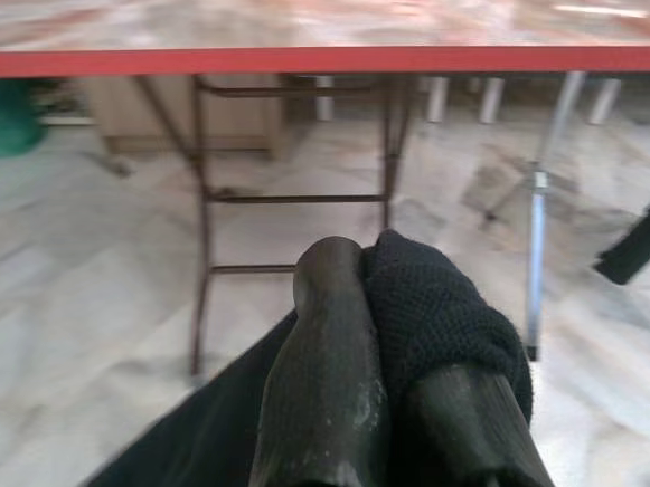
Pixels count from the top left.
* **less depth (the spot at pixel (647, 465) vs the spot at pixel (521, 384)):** spot at pixel (521, 384)
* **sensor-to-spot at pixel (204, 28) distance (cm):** 34
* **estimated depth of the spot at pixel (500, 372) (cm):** 6
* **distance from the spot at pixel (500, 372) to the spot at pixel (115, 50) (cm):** 35
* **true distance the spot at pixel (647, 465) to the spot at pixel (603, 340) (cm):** 26
